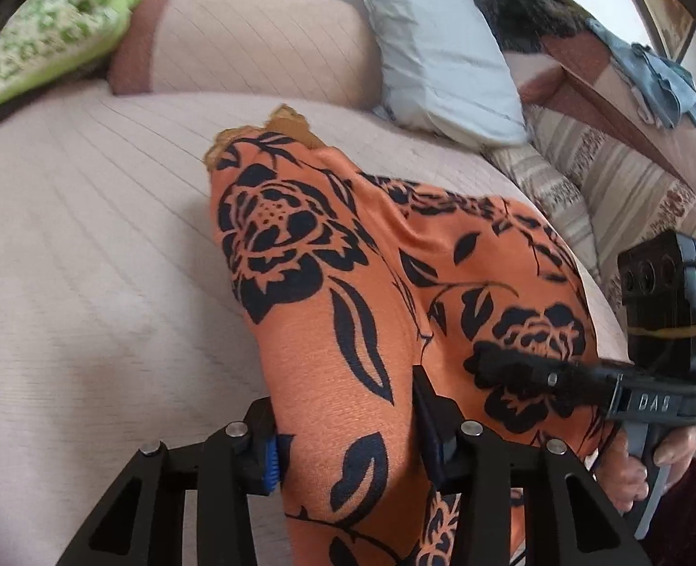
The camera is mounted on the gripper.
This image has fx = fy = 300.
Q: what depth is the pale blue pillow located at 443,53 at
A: 14.8 inches.
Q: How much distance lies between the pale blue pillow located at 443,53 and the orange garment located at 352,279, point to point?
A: 19.9 inches.
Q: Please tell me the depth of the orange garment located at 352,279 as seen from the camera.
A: 4.0 inches.
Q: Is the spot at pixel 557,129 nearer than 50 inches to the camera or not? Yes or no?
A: Yes.
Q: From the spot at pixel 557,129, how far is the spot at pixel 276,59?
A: 26.0 inches.
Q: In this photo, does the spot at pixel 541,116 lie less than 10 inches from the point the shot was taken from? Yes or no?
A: No.
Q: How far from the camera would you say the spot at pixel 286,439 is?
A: 3.0 inches.
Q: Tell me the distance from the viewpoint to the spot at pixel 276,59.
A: 15.6 inches.
